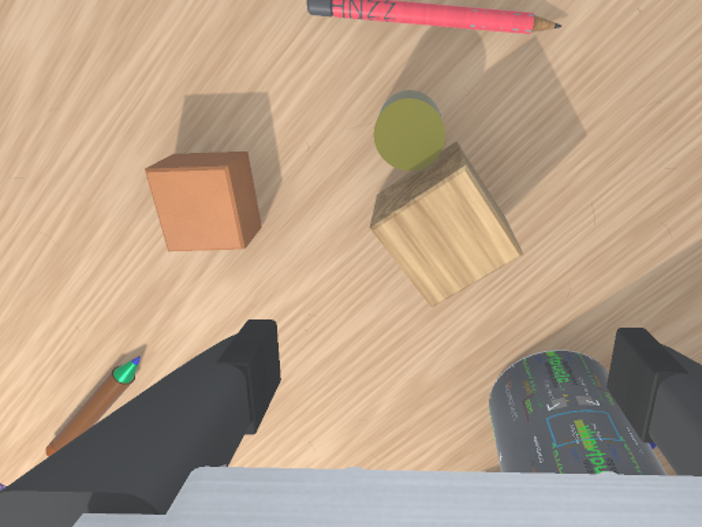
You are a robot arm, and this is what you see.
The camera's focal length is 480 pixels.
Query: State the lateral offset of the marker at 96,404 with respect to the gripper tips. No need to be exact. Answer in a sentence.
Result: The side offset from the fingertips to the marker at 96,404 works out to 0.19 meters left.
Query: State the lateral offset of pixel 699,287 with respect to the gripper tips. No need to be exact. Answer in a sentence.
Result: The side offset from the fingertips to pixel 699,287 works out to 0.14 meters right.
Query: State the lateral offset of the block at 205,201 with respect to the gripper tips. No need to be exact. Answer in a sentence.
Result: The side offset from the fingertips to the block at 205,201 works out to 0.10 meters left.
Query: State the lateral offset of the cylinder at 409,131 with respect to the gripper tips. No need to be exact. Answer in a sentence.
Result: The side offset from the fingertips to the cylinder at 409,131 works out to 0.01 meters left.
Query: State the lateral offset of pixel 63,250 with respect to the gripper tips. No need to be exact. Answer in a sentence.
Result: The side offset from the fingertips to pixel 63,250 works out to 0.19 meters left.
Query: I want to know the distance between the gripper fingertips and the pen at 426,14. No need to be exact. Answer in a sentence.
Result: The gap between the jaw tips and the pen at 426,14 is about 0.14 meters.
